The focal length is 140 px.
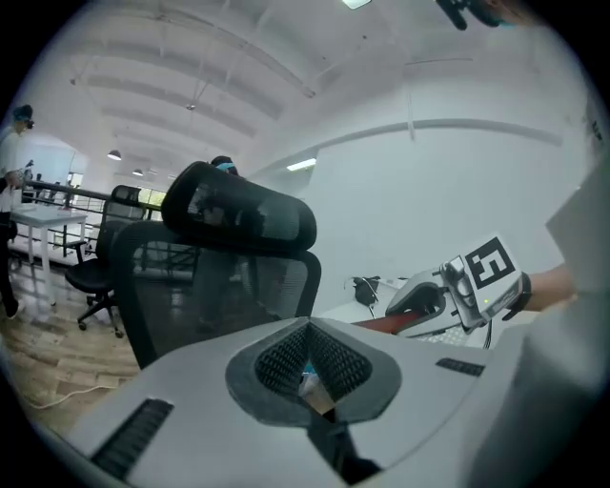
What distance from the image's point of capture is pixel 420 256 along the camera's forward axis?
2.529ft

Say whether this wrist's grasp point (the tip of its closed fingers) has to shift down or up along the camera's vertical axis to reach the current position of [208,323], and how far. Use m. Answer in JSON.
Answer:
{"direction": "down", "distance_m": 0.115}

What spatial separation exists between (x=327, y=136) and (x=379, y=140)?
0.653 m

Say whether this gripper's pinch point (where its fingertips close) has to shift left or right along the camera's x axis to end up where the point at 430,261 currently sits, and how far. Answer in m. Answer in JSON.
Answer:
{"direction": "right", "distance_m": 0.728}

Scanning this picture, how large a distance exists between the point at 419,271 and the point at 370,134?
49.67 inches

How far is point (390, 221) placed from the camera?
93.5cm

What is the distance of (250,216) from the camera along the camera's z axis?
30.7cm

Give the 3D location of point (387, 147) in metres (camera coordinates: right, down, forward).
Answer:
(0.657, -0.821, 0.995)

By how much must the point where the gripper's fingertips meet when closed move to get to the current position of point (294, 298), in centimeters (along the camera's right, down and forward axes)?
(-5.2, 11.4, 31.8)

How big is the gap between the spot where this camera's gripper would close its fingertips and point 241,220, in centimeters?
26.3

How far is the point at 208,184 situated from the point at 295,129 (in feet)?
8.036

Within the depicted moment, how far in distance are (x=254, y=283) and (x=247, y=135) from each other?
4.759m

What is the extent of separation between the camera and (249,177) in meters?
3.098

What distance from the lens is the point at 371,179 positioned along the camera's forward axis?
107.5 cm

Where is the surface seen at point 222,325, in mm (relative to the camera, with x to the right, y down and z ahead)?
(-194, 181, 269)

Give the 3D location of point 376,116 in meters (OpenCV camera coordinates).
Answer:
(0.636, -1.207, 1.021)

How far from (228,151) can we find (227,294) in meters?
5.930

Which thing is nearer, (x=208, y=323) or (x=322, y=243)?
(x=208, y=323)

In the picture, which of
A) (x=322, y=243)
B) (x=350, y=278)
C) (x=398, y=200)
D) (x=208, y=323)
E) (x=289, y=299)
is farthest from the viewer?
(x=322, y=243)

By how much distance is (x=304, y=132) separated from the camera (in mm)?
1769

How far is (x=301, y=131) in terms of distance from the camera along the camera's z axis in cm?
182.7

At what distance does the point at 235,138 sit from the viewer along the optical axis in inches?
142.00

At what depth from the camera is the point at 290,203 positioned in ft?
1.238

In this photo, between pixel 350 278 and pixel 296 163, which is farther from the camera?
pixel 296 163

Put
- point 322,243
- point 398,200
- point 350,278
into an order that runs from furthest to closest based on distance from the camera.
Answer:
point 322,243 > point 350,278 > point 398,200

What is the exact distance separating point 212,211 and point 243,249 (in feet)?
0.363

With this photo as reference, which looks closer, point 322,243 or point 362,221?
point 362,221
